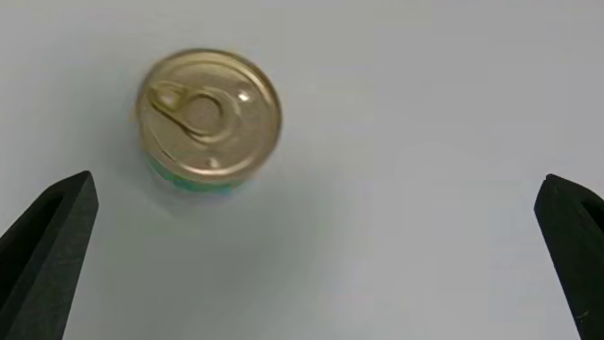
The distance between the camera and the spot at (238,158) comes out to 260 mm.
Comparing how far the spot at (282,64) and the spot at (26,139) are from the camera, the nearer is the spot at (26,139).
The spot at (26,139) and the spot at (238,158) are 106 mm apart.
